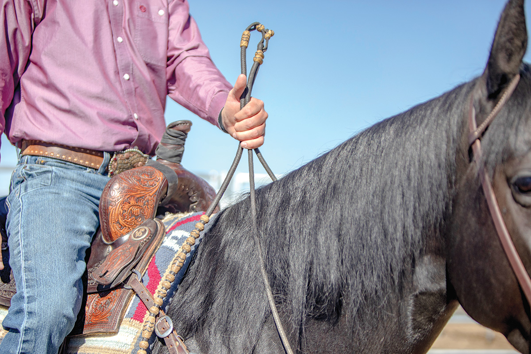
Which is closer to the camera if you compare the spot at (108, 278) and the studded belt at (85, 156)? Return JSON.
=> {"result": "spot at (108, 278)"}
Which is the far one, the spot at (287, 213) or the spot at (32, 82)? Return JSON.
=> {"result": "spot at (32, 82)"}
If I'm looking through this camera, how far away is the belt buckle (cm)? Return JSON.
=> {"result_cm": 90.8}
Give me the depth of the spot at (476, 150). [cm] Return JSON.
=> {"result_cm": 56.6}
